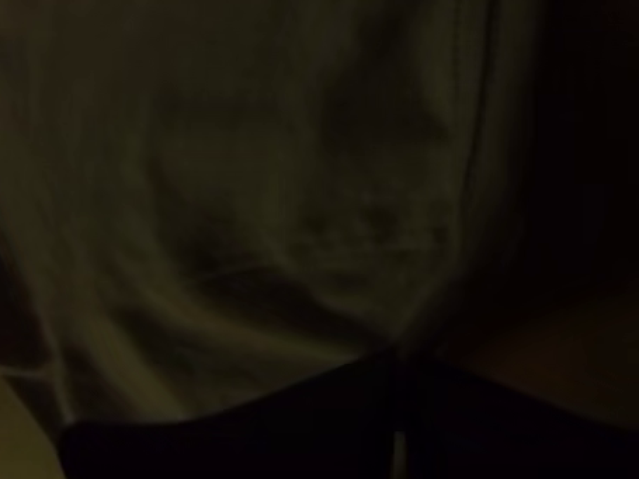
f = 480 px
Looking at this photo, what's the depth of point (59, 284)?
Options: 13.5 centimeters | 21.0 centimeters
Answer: 13.5 centimeters
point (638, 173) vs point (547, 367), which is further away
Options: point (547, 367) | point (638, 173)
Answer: point (547, 367)
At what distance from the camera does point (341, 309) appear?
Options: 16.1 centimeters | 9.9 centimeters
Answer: 9.9 centimeters
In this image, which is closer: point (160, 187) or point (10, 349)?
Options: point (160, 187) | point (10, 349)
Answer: point (160, 187)
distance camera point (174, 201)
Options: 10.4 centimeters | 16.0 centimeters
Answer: 10.4 centimeters
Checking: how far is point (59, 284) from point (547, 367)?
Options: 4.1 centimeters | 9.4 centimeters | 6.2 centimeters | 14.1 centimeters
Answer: 14.1 centimeters
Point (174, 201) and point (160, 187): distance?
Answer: 0.5 centimeters
